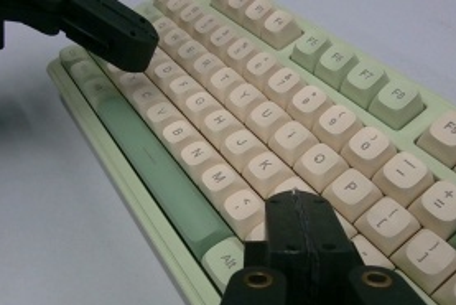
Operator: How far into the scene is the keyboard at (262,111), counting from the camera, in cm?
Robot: Maybe 17.4 centimetres.
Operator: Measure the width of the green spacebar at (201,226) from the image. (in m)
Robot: Approximately 0.017 metres.
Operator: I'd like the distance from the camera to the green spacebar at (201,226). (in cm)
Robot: It's 14.7 centimetres away.
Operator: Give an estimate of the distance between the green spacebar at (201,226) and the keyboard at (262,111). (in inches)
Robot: Roughly 2.6 inches in a straight line.
